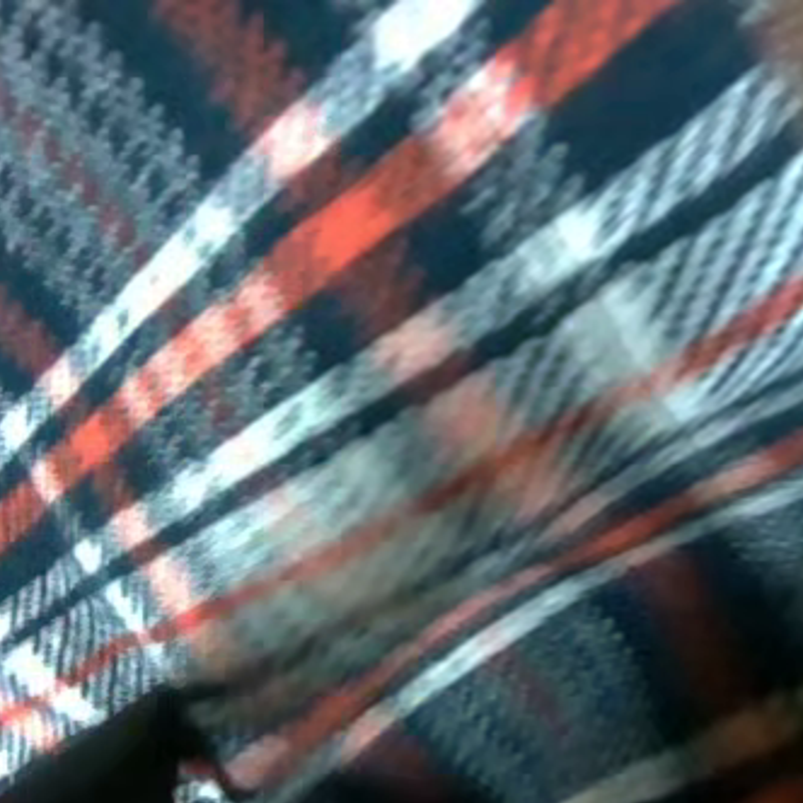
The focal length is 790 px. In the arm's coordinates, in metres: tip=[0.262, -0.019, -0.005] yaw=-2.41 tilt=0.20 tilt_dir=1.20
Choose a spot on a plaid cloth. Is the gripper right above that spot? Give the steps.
Plaid cloth: pixel (298, 351)
Spot straight below the gripper: (486, 721)
Offset right in the image: about -0.016 m
Offset up in the image: about 0.049 m
Image right, in the arm's axes = (cos(yaw), sin(yaw)) = (cos(-2.41), sin(-2.41)) = (-0.744, -0.668)
Image up, in the arm's axes = (-sin(yaw), cos(yaw)) = (0.668, -0.744)
Move = offset right * image right + offset up * image up = -0.016 * (-0.744, -0.668) + 0.049 * (0.668, -0.744) = (0.045, -0.026) m
Goal = tip + move = (0.262, -0.019) + (0.045, -0.026) = (0.307, -0.045) m
Length of the move = sqrt(0.045^2 + (-0.026)^2) = 0.052 m
Lined up (within 0.02 m)? 0.052 >= 0.02, so no
